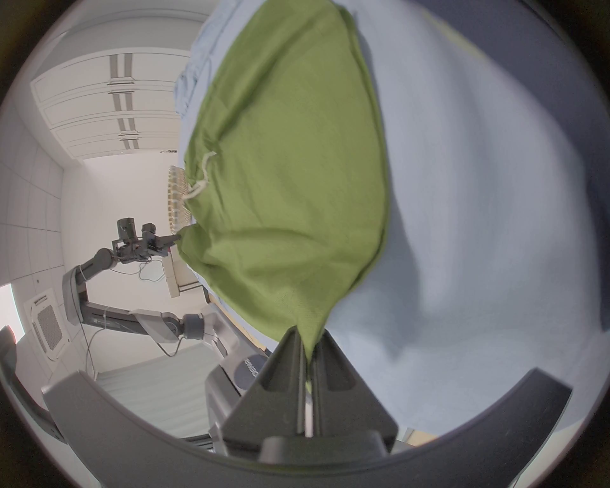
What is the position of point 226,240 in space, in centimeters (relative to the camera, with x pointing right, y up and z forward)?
(-10.3, 0.4, 20.5)

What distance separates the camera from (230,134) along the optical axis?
177mm

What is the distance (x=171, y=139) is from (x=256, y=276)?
2.49 m

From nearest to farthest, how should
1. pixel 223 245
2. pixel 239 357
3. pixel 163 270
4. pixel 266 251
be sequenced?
1. pixel 266 251
2. pixel 223 245
3. pixel 239 357
4. pixel 163 270

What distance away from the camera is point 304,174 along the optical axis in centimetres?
11.6

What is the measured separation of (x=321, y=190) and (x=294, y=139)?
4.9cm

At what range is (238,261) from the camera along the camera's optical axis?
0.640ft

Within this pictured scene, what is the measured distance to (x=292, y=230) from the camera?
0.437 feet

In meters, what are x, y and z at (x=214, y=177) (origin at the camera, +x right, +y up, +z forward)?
(-0.137, 0.102, 0.220)

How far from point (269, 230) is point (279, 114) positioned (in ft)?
0.34

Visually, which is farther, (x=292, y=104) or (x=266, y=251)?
(x=266, y=251)

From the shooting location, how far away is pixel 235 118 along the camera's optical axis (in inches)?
6.22

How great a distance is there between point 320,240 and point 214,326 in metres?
0.49

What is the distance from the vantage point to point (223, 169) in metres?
0.20

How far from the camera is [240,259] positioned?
0.19m

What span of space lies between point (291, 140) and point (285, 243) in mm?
83

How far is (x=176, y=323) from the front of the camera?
0.38 m

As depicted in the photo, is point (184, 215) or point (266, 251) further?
point (184, 215)

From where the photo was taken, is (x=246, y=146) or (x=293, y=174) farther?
(x=246, y=146)

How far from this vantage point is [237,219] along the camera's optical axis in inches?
7.72

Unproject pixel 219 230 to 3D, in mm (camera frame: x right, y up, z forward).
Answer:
(-133, 22, 239)

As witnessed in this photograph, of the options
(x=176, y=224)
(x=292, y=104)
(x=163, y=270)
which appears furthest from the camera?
(x=163, y=270)

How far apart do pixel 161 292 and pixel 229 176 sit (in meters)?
3.58
